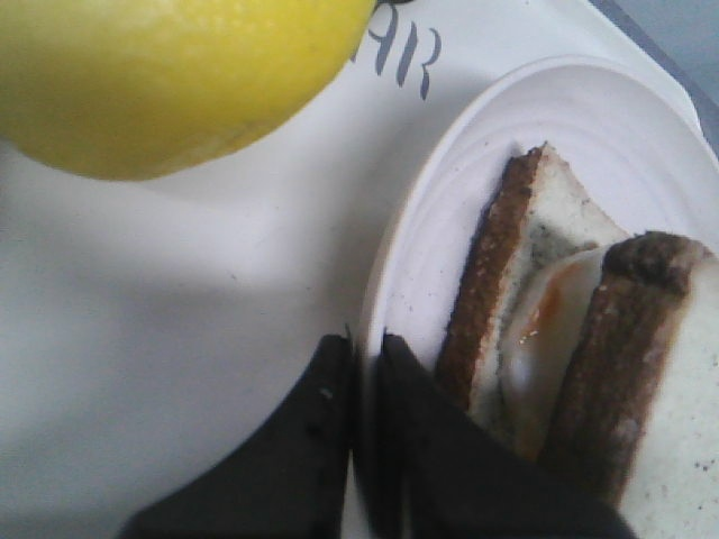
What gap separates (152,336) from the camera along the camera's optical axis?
12.8cm

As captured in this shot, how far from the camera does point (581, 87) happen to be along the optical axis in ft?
0.577

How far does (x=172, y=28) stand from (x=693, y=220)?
0.215m

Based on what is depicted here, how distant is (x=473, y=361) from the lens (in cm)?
14.9

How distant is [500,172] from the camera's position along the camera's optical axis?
0.577ft

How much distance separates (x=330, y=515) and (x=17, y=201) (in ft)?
0.299

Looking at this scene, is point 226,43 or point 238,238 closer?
point 226,43

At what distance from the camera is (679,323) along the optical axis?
122 millimetres

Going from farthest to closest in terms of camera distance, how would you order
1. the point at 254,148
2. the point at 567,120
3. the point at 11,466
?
1. the point at 567,120
2. the point at 254,148
3. the point at 11,466

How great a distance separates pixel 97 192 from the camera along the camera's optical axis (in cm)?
12.4

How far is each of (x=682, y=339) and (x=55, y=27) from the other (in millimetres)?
133

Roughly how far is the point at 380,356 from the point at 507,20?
0.187 meters

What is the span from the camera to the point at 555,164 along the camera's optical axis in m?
0.167

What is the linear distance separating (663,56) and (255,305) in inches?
14.08

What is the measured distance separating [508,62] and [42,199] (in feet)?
0.630

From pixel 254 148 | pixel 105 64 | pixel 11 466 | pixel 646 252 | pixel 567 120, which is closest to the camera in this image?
pixel 105 64

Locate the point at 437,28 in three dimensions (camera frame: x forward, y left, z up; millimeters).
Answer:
(211, -29, 82)

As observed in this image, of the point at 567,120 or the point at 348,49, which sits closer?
the point at 348,49

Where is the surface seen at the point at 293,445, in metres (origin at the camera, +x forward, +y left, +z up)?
(0.076, 0.009, -0.028)

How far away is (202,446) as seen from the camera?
132 millimetres

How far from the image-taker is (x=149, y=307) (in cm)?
12.8

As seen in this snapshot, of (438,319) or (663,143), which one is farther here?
(663,143)

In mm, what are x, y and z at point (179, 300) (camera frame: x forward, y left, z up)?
(133, 44, -13)
